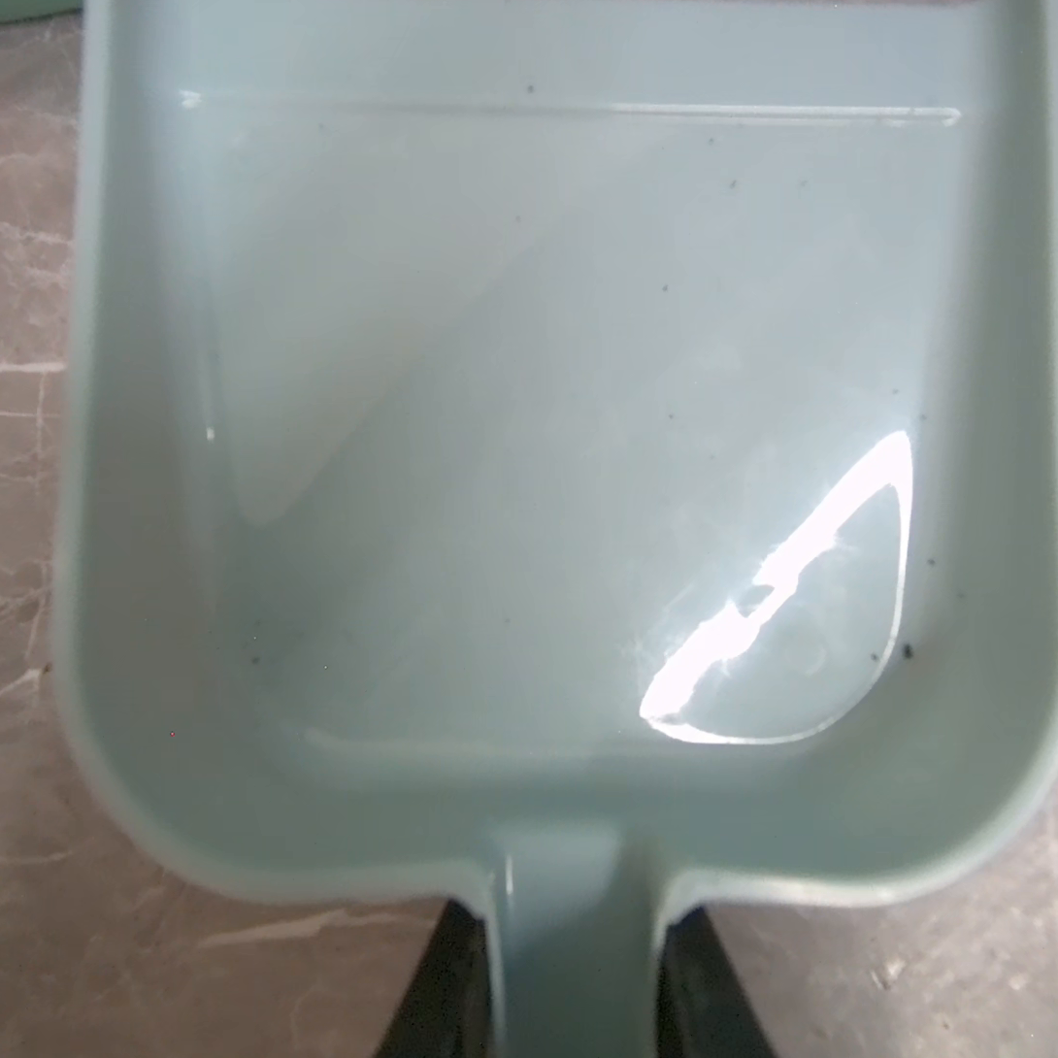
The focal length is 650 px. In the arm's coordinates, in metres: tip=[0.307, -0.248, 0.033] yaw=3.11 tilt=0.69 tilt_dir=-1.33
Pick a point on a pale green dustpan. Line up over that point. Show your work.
Pale green dustpan: pixel (550, 389)
Going straight down, the gripper lands at: (569, 882)
Gap right in the image ≈ -0.001 m
Gap up in the image ≈ 0.068 m
Image right, in the arm's axes = (cos(yaw), sin(yaw)) = (cos(3.11), sin(3.11)) = (-1.000, 0.032)
Image up, in the arm's axes = (-sin(yaw), cos(yaw)) = (-0.032, -1.000)
Move = gap right × image right + gap up × image up = -0.001 × (-1.000, 0.032) + 0.068 × (-0.032, -1.000) = (-0.001, -0.068) m
Target = tip + move = (0.307, -0.248) + (-0.001, -0.068) = (0.306, -0.316) m
Distance to move = √((-0.001)² + (-0.068)²) = 0.068 m
Already lined up (within 0.02 m)? 0.068 ≥ 0.02, so no
